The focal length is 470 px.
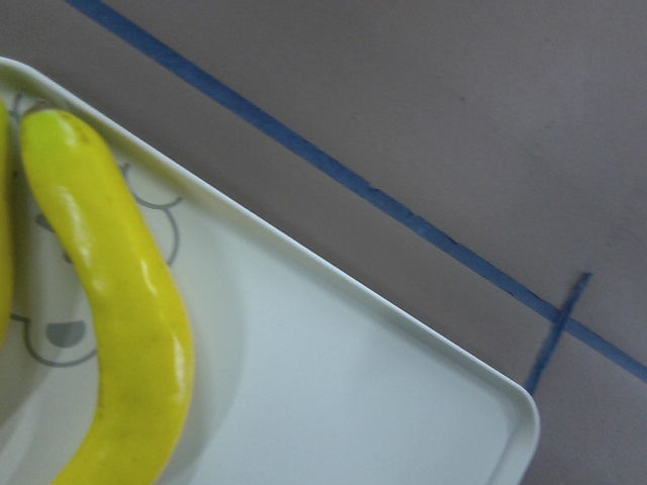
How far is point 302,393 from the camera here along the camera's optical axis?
258 millimetres

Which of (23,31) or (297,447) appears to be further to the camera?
(297,447)

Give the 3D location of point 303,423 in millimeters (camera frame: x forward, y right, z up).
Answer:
(259, -11, -99)

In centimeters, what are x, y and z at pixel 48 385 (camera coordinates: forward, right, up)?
(22.1, -13.0, -6.6)

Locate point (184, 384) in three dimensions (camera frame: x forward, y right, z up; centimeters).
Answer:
(21.2, -6.3, -6.3)

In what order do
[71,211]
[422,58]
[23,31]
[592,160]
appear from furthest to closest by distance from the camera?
1. [592,160]
2. [422,58]
3. [23,31]
4. [71,211]

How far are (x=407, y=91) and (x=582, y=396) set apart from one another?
0.239m

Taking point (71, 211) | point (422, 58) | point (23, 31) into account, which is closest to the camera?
point (71, 211)

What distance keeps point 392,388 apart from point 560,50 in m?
0.246

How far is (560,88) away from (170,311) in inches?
11.07

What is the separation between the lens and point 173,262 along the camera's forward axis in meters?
0.237

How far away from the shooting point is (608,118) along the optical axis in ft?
1.065

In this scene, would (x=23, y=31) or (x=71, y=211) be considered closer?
(x=71, y=211)

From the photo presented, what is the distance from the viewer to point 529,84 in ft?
0.996

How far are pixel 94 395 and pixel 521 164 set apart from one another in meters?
0.279

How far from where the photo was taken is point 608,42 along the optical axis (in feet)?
1.060

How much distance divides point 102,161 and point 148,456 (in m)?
0.131

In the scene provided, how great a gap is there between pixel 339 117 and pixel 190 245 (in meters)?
0.108

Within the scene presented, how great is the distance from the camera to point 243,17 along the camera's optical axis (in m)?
0.247

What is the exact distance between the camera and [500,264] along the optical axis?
0.300m

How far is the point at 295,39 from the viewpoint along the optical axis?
0.255 m

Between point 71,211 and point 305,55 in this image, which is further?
point 305,55

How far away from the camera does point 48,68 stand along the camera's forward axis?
22.0 cm
